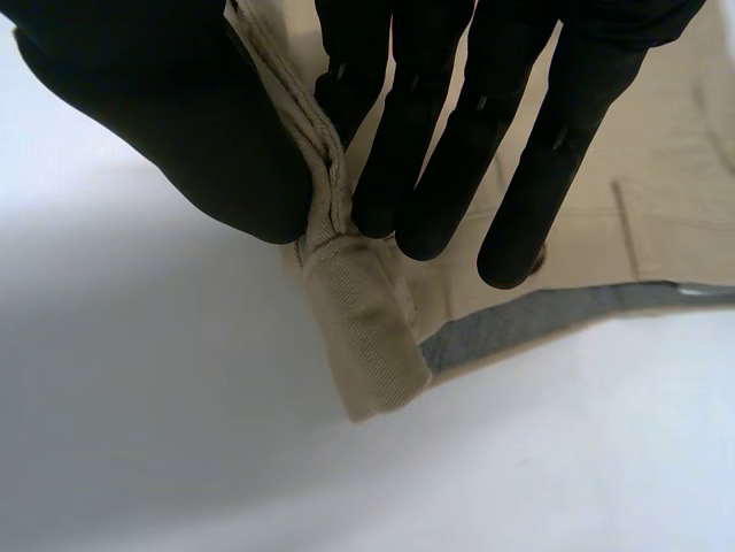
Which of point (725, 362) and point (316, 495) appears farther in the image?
point (725, 362)

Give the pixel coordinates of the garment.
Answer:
(369,322)

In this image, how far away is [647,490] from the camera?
222 millimetres

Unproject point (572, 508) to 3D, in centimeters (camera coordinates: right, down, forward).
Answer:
(9.3, 10.5, 19.9)

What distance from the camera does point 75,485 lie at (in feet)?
0.466

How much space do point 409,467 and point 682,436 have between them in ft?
0.571

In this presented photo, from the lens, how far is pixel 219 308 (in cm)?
15.6

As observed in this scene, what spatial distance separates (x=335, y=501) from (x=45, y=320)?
11.6 centimetres

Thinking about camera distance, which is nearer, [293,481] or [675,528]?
[293,481]

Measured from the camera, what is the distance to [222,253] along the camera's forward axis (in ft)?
0.524

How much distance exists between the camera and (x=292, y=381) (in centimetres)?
15.9

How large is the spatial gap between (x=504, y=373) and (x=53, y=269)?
17.9cm

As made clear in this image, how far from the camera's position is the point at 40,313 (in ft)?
0.479

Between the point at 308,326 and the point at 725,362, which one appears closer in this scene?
the point at 308,326

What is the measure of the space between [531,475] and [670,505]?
95 mm

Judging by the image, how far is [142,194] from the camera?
0.513 ft

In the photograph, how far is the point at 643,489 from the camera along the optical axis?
221 mm

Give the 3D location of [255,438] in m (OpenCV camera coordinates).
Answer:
(-0.037, 0.056, 0.153)
